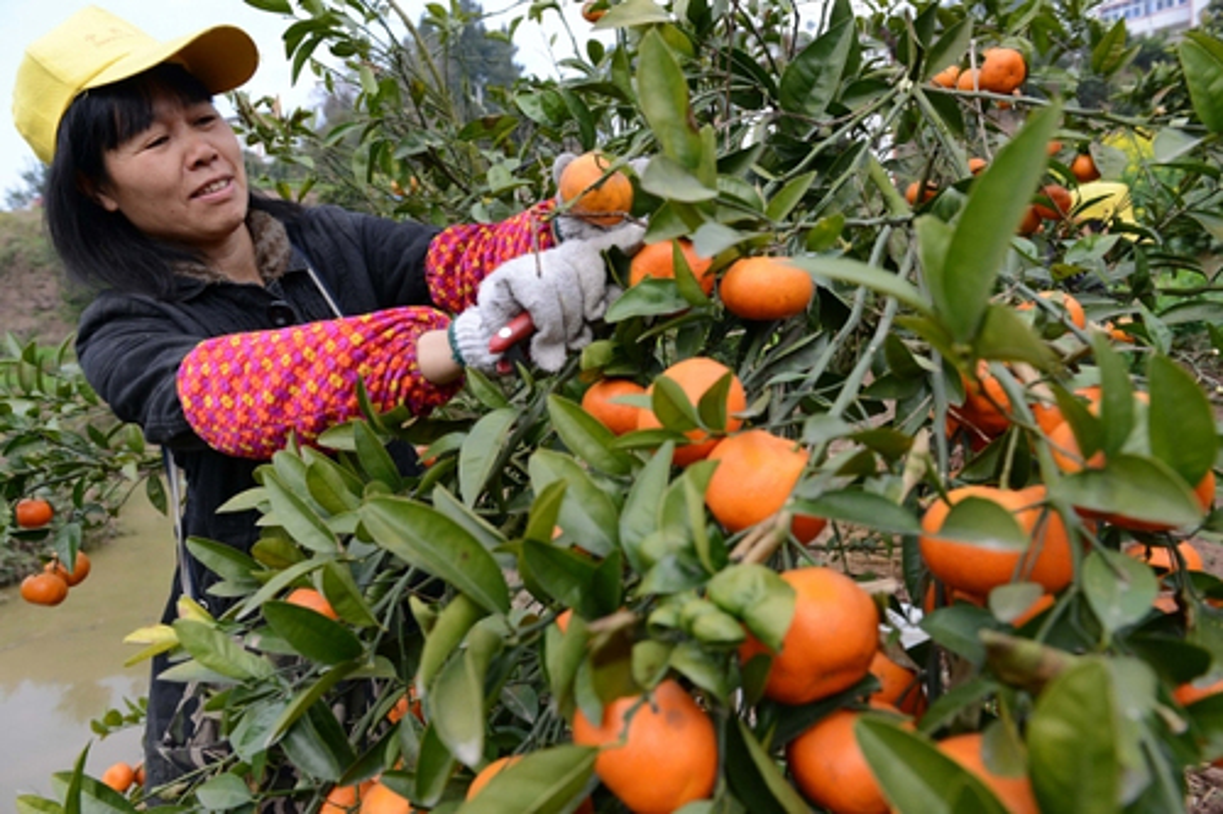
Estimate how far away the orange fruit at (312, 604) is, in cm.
62.0
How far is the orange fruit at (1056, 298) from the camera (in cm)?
61.6
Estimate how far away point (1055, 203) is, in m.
1.021
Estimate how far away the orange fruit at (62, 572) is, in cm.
189.0
